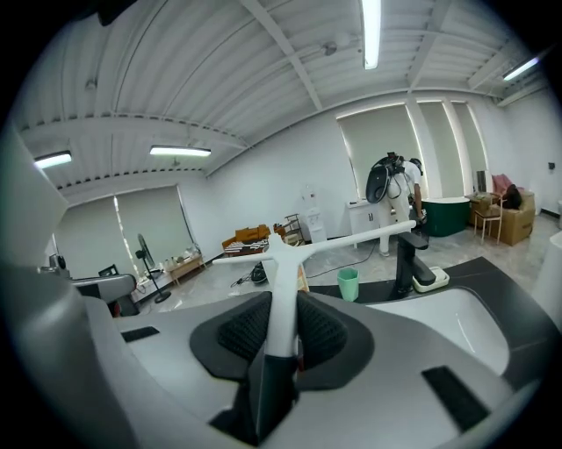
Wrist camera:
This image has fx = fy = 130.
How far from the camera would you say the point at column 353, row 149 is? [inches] About 97.2 in.
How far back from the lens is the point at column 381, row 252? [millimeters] About 1917 mm.
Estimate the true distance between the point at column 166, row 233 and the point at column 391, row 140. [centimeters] About 620.9 cm.
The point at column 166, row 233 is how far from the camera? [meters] About 3.180 m.
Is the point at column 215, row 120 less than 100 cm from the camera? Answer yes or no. No.
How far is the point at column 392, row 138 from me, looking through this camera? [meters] About 2.033 m.
